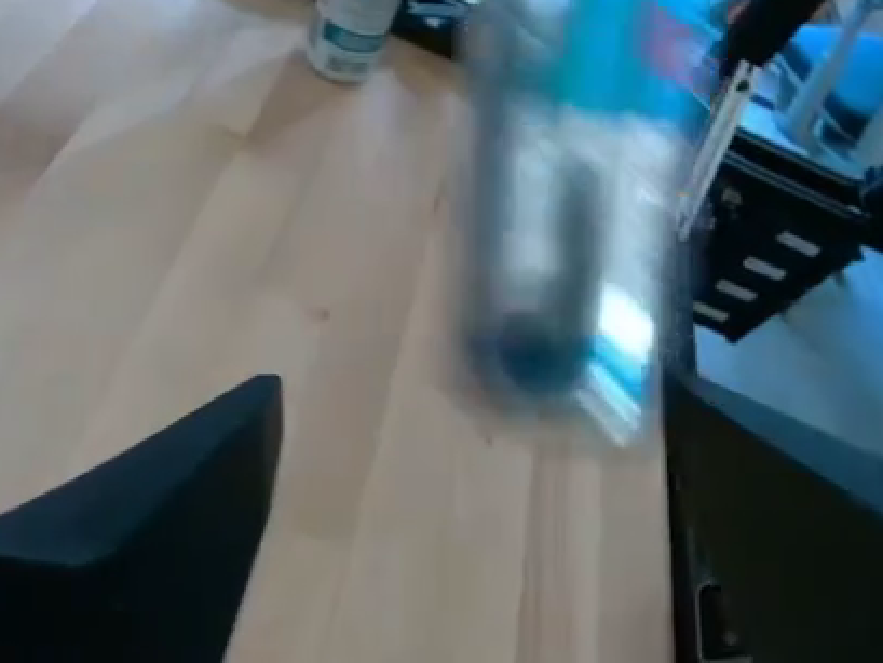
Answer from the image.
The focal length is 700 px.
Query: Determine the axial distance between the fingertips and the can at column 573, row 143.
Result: 0.048 m
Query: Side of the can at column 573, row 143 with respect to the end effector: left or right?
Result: right
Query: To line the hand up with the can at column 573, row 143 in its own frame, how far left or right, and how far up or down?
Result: right by 0.024 m, up by 0.033 m
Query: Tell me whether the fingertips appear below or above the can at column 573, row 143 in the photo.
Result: below
